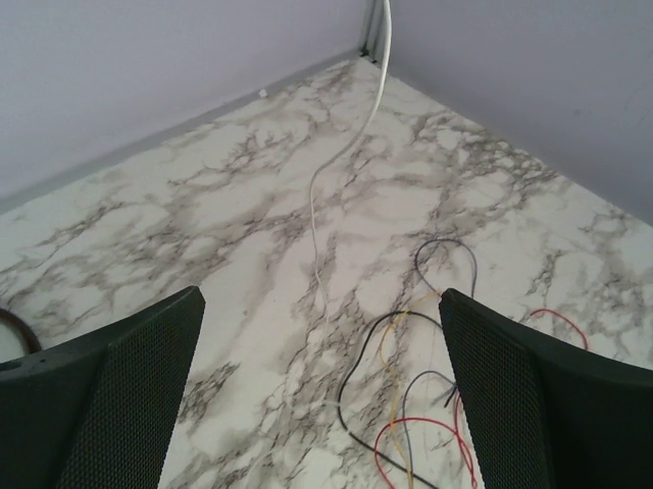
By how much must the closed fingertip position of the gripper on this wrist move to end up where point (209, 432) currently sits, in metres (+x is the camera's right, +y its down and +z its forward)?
(-0.095, 0.144, 0.195)

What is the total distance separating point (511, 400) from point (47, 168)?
586 mm

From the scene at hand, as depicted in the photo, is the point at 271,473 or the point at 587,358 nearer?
the point at 587,358

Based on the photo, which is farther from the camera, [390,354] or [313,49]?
[313,49]

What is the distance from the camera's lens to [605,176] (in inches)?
25.95

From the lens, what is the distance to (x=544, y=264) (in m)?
0.510

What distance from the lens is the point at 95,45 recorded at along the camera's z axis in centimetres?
46.0

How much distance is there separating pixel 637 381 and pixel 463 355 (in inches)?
2.47

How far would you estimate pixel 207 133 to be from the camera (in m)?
0.579

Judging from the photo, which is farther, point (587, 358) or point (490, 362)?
point (490, 362)

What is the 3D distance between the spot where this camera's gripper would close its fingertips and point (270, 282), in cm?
29.9

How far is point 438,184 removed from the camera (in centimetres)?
57.5

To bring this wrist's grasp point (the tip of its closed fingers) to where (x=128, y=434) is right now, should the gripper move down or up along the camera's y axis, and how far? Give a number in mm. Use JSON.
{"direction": "down", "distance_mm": 27}

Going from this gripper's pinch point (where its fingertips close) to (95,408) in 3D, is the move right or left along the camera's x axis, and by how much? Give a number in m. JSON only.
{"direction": "left", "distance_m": 0.041}

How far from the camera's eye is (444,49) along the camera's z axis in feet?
2.399

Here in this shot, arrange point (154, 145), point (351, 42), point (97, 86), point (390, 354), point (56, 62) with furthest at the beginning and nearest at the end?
point (351, 42), point (154, 145), point (97, 86), point (56, 62), point (390, 354)

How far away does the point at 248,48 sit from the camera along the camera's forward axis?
62.6 cm

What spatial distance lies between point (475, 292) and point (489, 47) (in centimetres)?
45.7

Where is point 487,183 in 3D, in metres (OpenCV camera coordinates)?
(0.238, -0.092, 0.590)

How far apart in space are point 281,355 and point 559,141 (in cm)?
60.2

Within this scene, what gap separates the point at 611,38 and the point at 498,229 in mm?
322

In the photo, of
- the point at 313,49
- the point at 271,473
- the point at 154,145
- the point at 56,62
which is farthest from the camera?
the point at 313,49

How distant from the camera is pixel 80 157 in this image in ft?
1.721

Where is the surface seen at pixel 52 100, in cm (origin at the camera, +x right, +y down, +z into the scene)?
(-32.0, -17.0, 46.2)

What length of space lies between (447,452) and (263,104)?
54.3 cm

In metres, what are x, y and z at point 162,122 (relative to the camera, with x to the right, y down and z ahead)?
(-0.241, -0.182, 0.587)

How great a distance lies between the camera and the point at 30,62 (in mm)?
423
